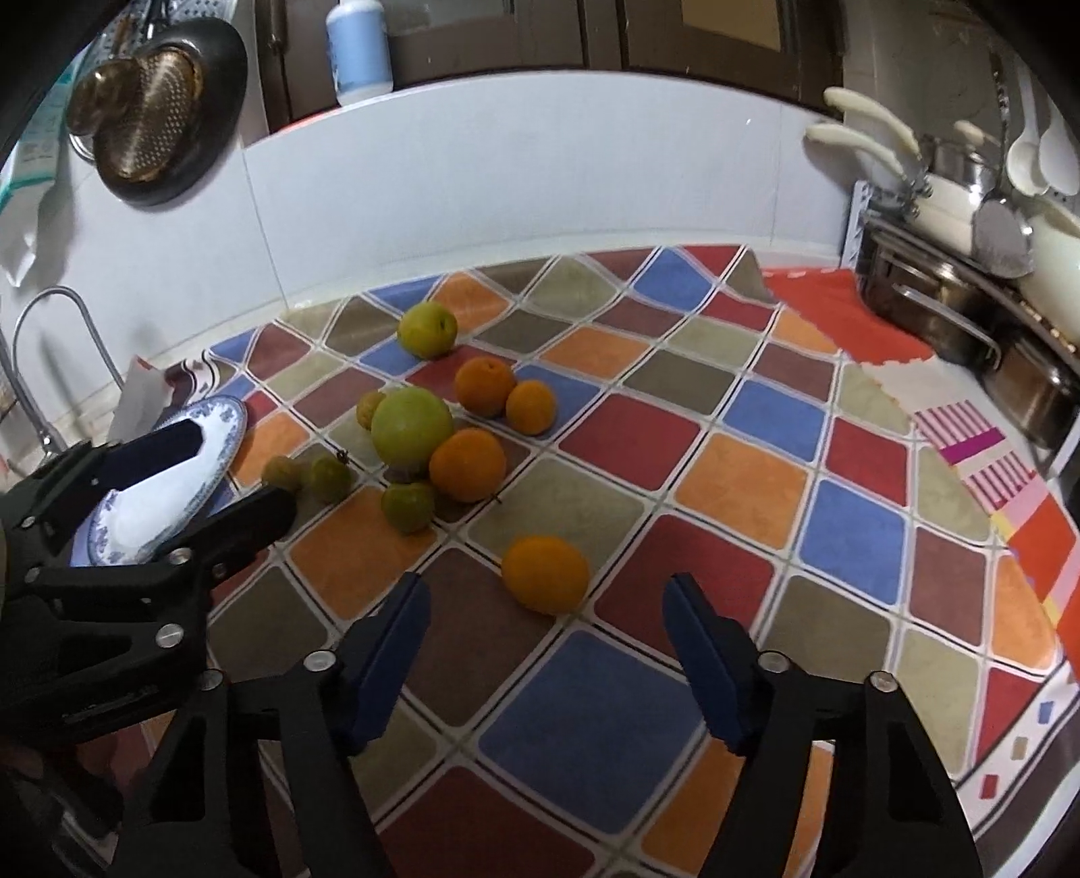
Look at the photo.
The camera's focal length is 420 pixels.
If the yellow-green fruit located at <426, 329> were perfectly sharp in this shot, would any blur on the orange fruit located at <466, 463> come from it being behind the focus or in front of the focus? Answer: In front of the focus.
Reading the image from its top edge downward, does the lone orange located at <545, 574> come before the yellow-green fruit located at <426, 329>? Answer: No.
